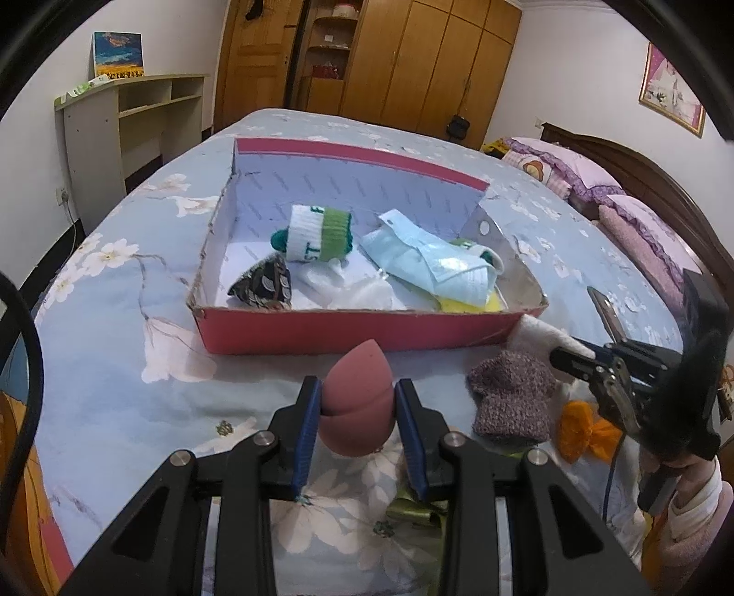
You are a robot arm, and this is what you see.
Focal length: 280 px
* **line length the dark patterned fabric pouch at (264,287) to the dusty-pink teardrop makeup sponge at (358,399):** 0.10 m.
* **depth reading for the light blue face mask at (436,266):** 0.22 m.
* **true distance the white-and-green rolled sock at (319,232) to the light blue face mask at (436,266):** 0.10 m.
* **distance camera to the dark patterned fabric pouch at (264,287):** 0.18 m.
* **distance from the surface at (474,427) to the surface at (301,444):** 0.14 m.
